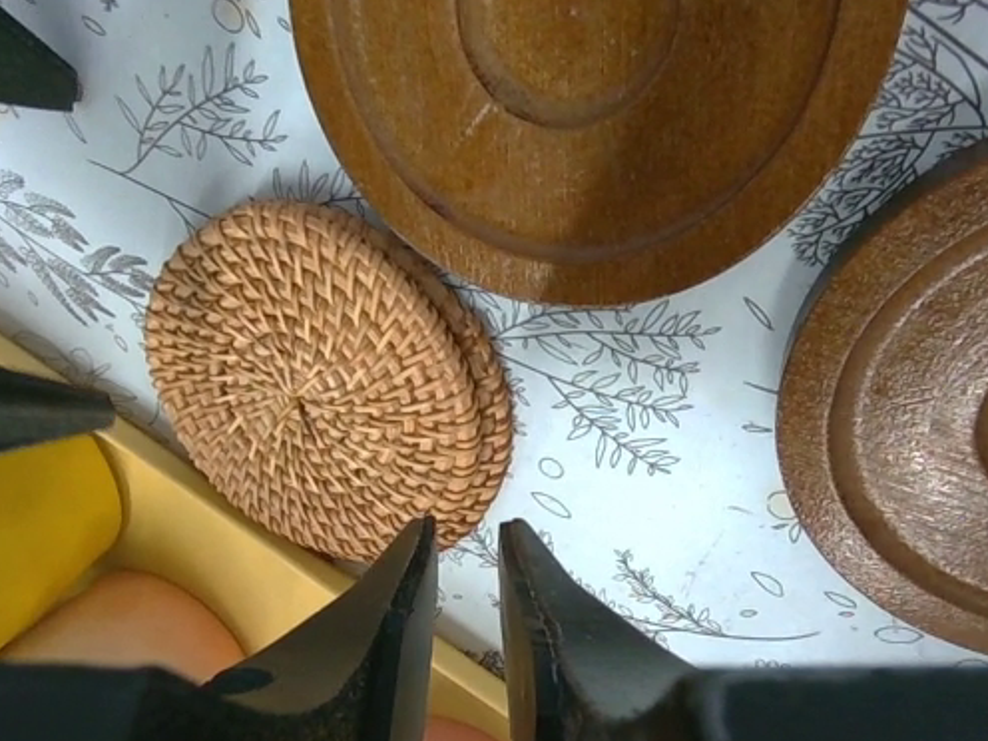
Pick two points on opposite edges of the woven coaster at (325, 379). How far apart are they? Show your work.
True span: about 10.1 cm
Edge pixels: (182, 243), (475, 524)
Span in pixels = sqrt((475 - 182)^2 + (524 - 243)^2) = 406 px
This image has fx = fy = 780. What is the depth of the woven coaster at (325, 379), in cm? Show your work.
Depth = focal length * true span / span in pixels = 780 * 10.1 / 406 = 19.4 cm
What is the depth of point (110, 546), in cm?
27.7
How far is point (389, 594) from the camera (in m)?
0.10
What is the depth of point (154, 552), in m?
0.28
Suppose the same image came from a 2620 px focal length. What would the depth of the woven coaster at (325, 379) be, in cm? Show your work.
Depth = focal length * true span / span in pixels = 2620 * 10.1 / 406 = 65.2 cm
